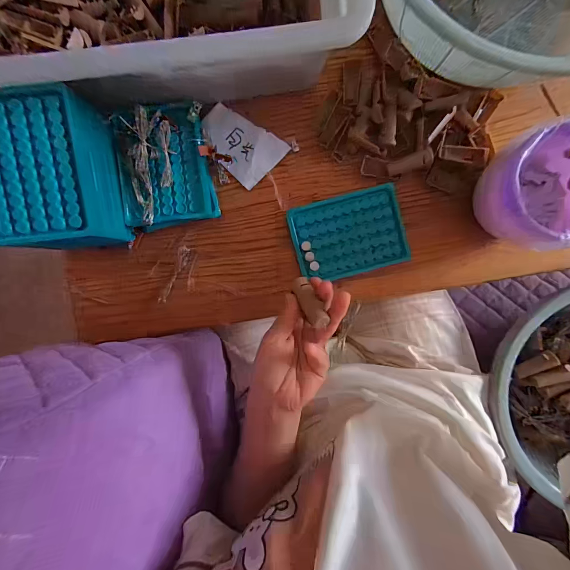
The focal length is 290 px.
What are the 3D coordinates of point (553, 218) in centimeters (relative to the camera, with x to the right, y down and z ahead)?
(30.1, -7.5, 32.6)

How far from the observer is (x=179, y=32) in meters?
0.289

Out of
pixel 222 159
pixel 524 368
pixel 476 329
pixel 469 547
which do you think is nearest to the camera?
pixel 469 547

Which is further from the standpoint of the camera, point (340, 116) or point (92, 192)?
point (340, 116)

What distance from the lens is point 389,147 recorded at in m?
0.336

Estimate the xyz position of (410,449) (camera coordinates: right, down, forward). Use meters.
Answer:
(0.119, 0.156, 0.276)

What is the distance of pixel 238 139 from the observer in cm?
34.5

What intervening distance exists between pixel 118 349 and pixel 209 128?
268mm

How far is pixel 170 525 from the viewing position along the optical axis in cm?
24.1

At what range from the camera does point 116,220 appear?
1.001 feet

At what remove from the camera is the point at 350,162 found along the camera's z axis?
0.342 meters

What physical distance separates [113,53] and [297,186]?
21.4 centimetres

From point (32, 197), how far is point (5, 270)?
2.765 ft

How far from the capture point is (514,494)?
323mm

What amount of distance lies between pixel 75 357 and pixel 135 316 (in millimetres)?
82

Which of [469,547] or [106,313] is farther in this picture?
[106,313]

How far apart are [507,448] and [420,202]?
0.313 meters

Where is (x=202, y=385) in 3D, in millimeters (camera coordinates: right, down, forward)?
(-95, 115, 335)

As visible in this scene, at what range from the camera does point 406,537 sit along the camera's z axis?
20.6 centimetres

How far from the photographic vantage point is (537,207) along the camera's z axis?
1.099ft

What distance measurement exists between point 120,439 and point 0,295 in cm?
94.7

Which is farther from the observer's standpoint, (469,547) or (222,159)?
(222,159)

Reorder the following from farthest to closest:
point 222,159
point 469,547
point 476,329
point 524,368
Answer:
point 476,329, point 524,368, point 222,159, point 469,547
